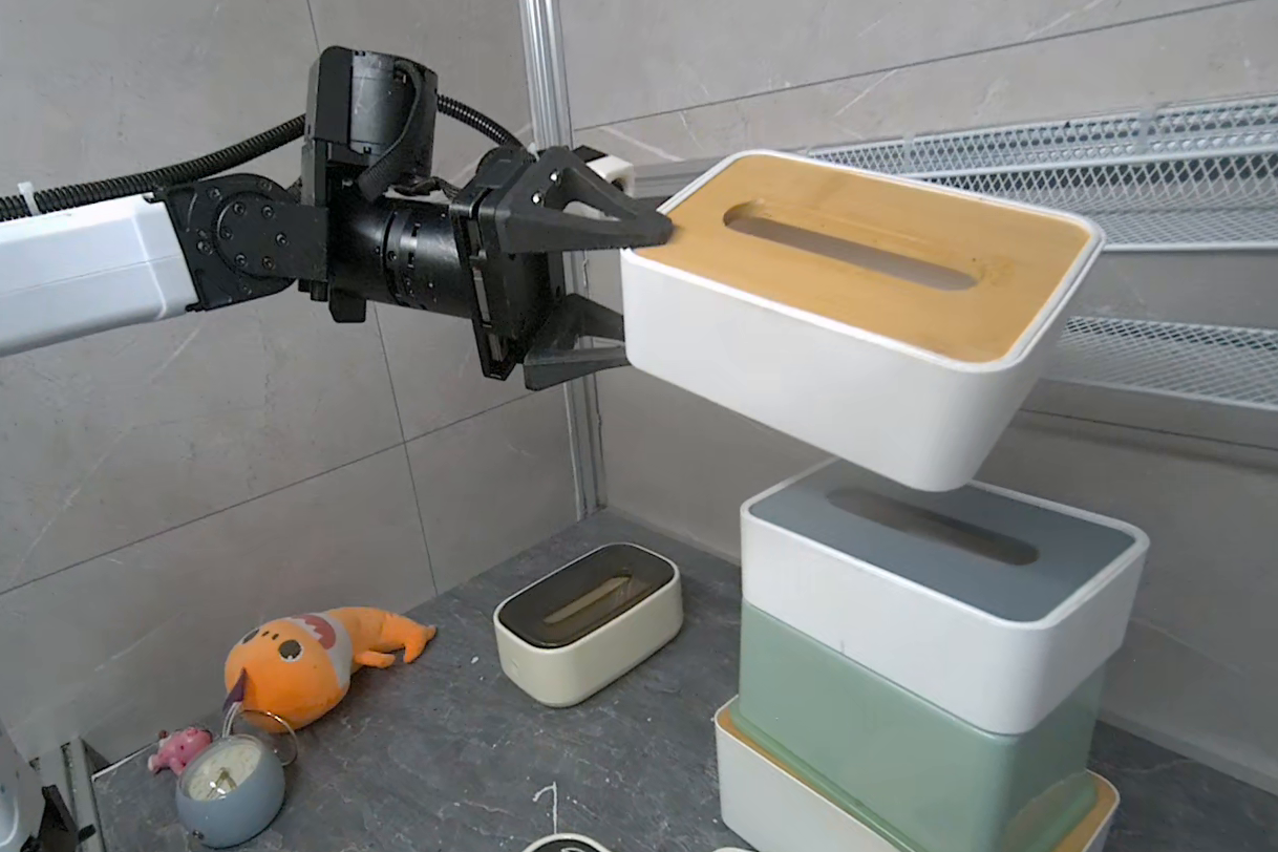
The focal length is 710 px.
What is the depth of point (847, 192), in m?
0.333
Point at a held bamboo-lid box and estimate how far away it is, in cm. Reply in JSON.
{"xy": [827, 370], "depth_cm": 28.6}
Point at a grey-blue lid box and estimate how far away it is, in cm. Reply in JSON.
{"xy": [934, 599], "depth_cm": 34.0}
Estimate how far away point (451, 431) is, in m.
0.938
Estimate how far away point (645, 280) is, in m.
0.325
